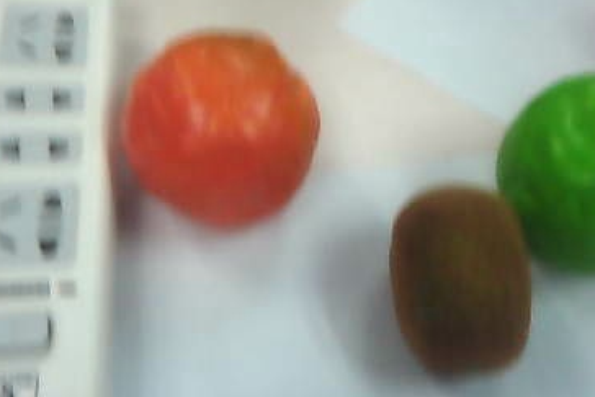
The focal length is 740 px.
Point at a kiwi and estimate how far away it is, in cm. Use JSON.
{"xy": [461, 278], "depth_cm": 25.8}
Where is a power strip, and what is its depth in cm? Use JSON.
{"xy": [22, 330], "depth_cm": 24.5}
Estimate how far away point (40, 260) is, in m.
0.259
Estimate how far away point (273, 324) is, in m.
0.296
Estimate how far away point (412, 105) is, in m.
0.365
